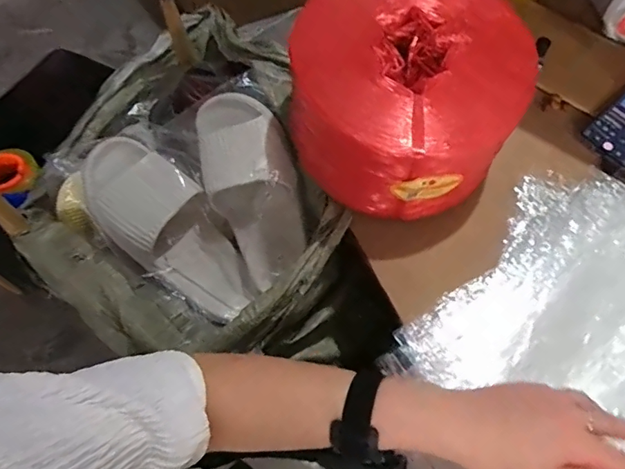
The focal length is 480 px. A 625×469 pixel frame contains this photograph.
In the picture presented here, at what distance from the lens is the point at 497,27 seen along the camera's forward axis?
515 millimetres

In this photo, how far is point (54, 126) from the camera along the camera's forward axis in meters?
1.111

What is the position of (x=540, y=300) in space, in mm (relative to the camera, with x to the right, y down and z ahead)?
(232, 67, 492)

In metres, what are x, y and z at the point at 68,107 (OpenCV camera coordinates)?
(-0.548, -0.285, 1.085)

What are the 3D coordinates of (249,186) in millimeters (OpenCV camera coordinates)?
(-75, -57, 573)

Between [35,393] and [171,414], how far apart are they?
0.091m

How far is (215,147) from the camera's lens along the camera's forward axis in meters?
0.594

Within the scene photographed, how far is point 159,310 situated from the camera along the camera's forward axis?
22.86 inches

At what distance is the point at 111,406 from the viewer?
0.979 ft

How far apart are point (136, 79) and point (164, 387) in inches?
24.39

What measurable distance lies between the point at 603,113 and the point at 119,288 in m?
0.648

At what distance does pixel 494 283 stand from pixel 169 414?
343mm

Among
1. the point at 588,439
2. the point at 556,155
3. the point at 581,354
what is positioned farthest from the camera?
the point at 556,155

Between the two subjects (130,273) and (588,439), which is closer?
(588,439)

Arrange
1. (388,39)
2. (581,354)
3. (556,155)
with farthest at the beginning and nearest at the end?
(556,155)
(388,39)
(581,354)

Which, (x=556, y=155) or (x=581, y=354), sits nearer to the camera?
(x=581, y=354)

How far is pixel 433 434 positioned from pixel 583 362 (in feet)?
0.711

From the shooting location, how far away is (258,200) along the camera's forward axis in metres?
0.586

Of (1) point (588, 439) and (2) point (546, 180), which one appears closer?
(1) point (588, 439)

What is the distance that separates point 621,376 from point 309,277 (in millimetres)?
317

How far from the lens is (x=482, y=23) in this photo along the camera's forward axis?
0.526 metres

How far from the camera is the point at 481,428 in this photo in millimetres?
333

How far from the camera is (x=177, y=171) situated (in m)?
0.568
